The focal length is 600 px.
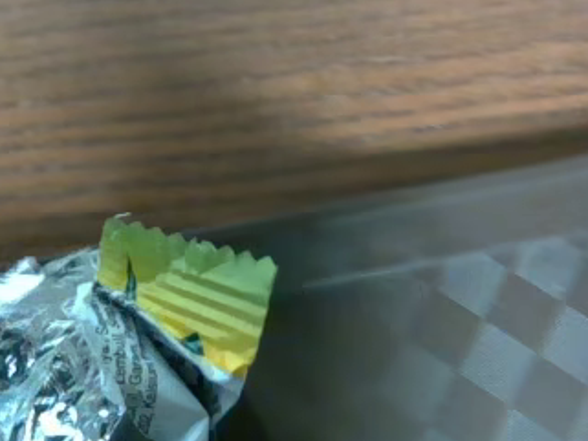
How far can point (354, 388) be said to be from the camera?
0.128m

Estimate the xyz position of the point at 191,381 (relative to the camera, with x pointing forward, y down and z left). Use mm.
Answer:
(79, 21, 14)

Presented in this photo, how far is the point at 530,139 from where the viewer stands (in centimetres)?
15.1

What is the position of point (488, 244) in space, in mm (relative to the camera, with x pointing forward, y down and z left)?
(140, 5, -42)

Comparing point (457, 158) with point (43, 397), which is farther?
point (457, 158)

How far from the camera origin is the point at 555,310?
0.140 meters

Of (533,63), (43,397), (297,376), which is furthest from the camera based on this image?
(533,63)

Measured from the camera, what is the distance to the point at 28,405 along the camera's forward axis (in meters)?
0.079

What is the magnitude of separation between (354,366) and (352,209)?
34 millimetres

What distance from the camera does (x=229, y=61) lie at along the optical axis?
14.3 cm

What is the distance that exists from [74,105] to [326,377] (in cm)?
8.4

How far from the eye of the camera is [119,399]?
0.247ft

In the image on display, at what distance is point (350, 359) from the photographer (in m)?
0.130

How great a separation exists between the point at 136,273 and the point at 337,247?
6.2 cm

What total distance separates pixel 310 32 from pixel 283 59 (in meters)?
0.010

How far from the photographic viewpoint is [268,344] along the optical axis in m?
0.127

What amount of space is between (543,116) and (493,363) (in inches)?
2.38

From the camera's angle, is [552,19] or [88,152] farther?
[552,19]

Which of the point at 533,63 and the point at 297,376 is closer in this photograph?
the point at 297,376

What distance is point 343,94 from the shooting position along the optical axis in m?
0.146

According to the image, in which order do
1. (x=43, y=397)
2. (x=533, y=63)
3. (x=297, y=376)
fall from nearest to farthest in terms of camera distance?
(x=43, y=397), (x=297, y=376), (x=533, y=63)

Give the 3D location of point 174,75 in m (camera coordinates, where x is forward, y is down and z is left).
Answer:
(0.140, -0.035, 0.029)

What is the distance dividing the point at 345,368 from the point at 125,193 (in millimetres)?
61
